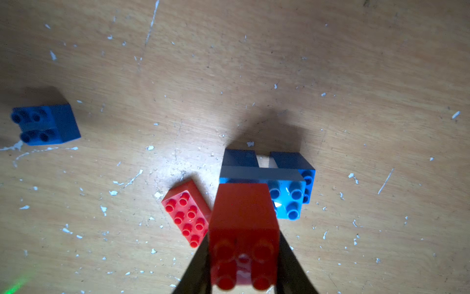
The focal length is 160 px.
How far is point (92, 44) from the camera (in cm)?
14.1
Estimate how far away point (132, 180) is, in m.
0.179
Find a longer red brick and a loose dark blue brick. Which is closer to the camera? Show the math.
Longer red brick: at (186, 219), depth ≈ 17.2 cm
Loose dark blue brick: at (46, 125), depth ≈ 14.1 cm
Compare the depths: 14.1 < 17.2
Answer: loose dark blue brick
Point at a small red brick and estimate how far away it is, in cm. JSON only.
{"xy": [244, 229], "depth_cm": 6.8}
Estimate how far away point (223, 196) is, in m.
0.089
